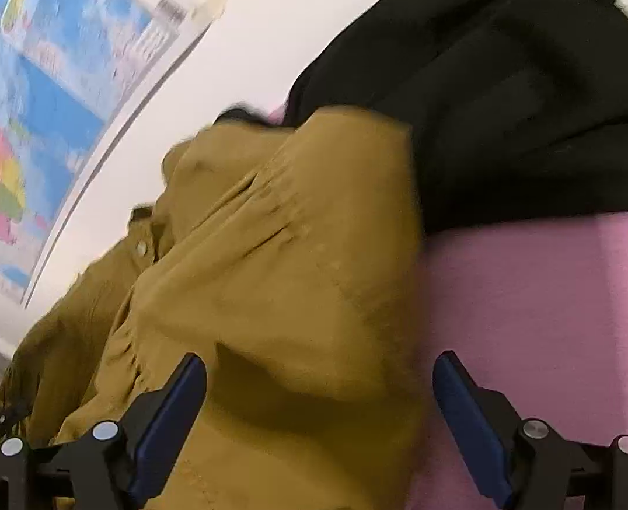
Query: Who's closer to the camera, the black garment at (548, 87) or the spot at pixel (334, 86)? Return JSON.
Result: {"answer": "black garment at (548, 87)"}
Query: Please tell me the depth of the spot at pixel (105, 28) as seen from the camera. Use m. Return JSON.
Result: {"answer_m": 0.253}
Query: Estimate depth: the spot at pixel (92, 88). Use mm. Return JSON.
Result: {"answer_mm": 302}
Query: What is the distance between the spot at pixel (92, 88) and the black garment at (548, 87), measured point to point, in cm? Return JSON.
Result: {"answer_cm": 39.5}
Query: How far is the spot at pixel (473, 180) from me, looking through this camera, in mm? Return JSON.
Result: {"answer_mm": 137}
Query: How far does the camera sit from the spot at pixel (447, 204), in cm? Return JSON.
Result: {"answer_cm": 14.7}
